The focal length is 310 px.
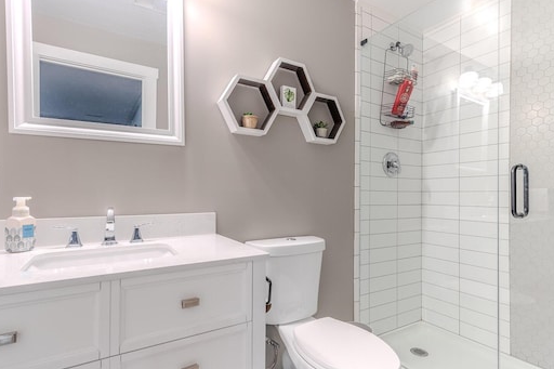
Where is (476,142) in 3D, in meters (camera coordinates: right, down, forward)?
(1.30, -0.27, 2.00)

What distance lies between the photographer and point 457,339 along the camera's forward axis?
6.83ft

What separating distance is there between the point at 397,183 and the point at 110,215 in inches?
71.2

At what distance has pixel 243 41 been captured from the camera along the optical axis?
156 centimetres

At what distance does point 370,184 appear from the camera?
6.73 feet

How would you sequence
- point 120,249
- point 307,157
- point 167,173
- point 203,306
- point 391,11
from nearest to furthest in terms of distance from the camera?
1. point 203,306
2. point 120,249
3. point 167,173
4. point 307,157
5. point 391,11

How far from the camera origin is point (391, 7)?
210cm

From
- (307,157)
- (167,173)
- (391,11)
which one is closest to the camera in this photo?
(167,173)

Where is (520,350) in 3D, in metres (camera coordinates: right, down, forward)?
(1.40, 0.95, 1.76)

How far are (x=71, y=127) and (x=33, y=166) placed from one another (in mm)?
190

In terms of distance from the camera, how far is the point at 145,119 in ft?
4.35

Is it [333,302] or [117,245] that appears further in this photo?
[333,302]

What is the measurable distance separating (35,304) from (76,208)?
1.72ft

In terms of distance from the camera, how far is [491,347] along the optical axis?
1910 mm

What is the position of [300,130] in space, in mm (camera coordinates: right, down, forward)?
(131, -303, 1739)

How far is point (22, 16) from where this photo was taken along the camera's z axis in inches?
43.7

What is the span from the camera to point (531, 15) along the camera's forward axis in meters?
1.72

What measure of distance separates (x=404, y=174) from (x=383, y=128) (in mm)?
385

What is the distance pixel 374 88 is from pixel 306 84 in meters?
0.61

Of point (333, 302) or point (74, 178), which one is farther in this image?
point (333, 302)

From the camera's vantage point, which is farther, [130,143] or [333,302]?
[333,302]

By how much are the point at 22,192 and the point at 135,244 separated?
421 millimetres

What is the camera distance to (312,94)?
5.57 ft
